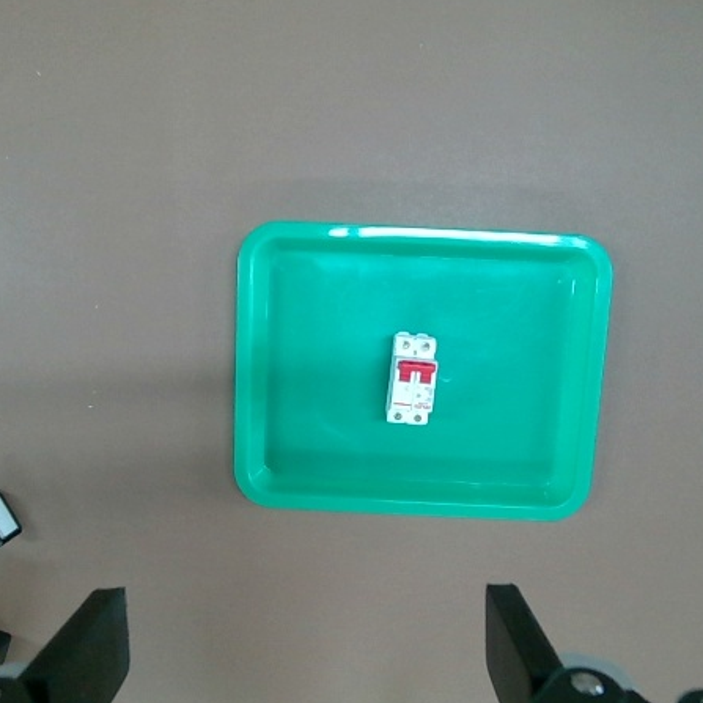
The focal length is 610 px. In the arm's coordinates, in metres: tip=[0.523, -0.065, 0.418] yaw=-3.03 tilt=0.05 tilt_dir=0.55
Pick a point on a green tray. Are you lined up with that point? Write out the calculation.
Green tray: pixel (511, 305)
Where the gripper would land: (349, 378)
Gap right in the picture ≈ 0.151 m
Gap up in the picture ≈ 0.067 m
Picture right, in the arm's axes = (cos(yaw), sin(yaw)) = (cos(-3.03), sin(-3.03)) = (-0.994, -0.111)
Picture up, in the arm's axes = (-sin(yaw), cos(yaw)) = (0.111, -0.994)
Move = gap right * picture right + gap up * picture up = 0.151 * (-0.994, -0.111) + 0.067 * (0.111, -0.994) = (-0.143, -0.083) m
Goal = tip + move = (0.523, -0.065) + (-0.143, -0.083) = (0.380, -0.148) m
Length of the move = sqrt((-0.143)^2 + (-0.083)^2) = 0.165 m
Lined up (within 0.02 m)? 0.165 >= 0.02, so no
